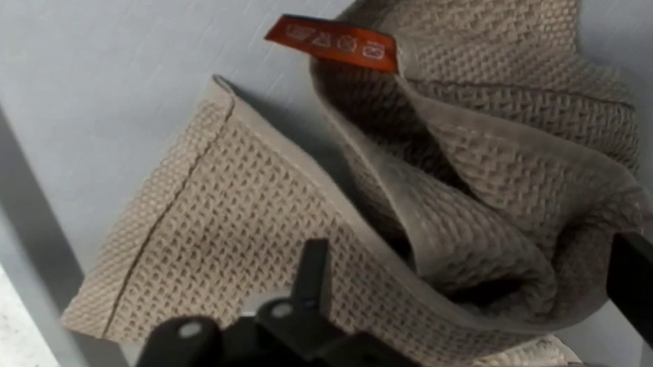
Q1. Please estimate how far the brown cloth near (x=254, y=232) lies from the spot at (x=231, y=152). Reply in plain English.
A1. About 3.1 cm, straight-line.

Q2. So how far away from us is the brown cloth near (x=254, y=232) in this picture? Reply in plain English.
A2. The camera is 19.6 cm from the brown cloth near (x=254, y=232).

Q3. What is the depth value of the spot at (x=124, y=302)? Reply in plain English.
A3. It's about 21.4 cm away.

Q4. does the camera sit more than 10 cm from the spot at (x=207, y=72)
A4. Yes.

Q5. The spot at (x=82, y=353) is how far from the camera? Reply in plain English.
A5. 24.4 cm.

